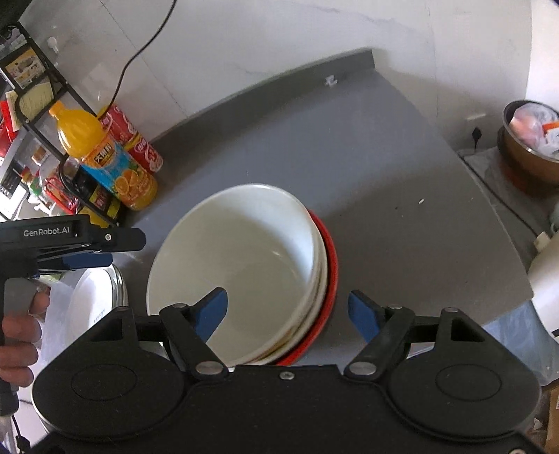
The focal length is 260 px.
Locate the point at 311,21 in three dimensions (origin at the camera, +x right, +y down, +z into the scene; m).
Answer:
(0.049, -0.404, 0.372)

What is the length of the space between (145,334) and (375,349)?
7.7cm

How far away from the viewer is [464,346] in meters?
0.056

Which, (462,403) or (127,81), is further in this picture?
(127,81)

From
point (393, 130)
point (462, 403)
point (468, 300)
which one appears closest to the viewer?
point (462, 403)

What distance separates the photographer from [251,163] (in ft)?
1.386

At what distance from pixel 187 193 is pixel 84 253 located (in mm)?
325

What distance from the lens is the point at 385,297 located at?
252 mm

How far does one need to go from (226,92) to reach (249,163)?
0.198 meters

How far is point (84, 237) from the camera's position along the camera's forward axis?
12.3cm

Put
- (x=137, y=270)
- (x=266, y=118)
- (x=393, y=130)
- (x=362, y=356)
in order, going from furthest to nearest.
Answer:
(x=266, y=118) > (x=137, y=270) > (x=393, y=130) > (x=362, y=356)

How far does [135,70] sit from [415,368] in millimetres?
596

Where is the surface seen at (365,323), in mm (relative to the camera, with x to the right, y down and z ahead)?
(34, 39, 101)

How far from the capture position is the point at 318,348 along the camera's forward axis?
9.75 inches

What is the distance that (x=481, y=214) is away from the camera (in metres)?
0.252

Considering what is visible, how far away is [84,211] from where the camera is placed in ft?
1.279

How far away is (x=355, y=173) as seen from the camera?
0.343 meters

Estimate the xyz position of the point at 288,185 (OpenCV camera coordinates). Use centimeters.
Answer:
(0.3, -6.7, 37.1)

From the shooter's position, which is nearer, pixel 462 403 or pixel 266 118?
pixel 462 403

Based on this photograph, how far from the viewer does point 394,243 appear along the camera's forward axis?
277 millimetres

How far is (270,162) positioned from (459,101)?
0.602m

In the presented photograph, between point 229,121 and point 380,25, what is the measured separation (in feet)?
1.296

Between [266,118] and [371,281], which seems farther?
[266,118]
